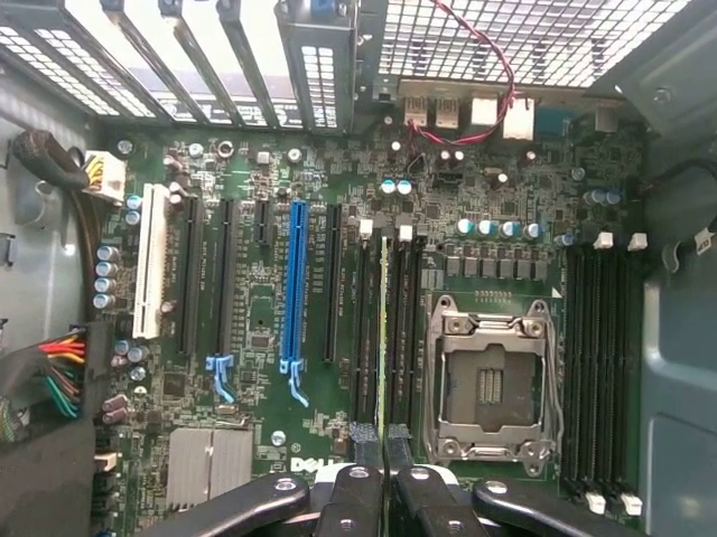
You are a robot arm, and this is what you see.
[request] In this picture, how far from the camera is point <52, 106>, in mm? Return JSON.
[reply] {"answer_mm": 219}
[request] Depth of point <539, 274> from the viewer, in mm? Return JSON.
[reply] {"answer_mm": 257}
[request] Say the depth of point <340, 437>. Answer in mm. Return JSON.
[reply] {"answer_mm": 254}
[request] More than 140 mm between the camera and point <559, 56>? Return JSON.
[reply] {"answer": true}
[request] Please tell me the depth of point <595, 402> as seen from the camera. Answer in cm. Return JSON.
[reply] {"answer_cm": 25.8}
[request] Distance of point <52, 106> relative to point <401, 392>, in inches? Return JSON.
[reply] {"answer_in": 9.4}
